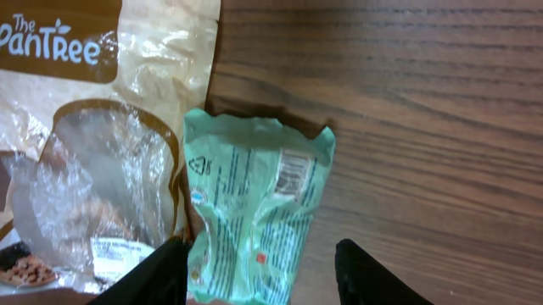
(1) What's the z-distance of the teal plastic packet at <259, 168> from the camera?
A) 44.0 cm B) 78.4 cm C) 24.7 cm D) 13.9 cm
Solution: D
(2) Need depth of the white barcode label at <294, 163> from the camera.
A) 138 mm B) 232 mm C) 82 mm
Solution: A
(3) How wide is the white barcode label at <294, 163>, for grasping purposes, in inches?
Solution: 0.6 in.
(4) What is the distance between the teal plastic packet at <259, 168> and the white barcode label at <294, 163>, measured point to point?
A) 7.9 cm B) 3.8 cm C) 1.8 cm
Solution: C
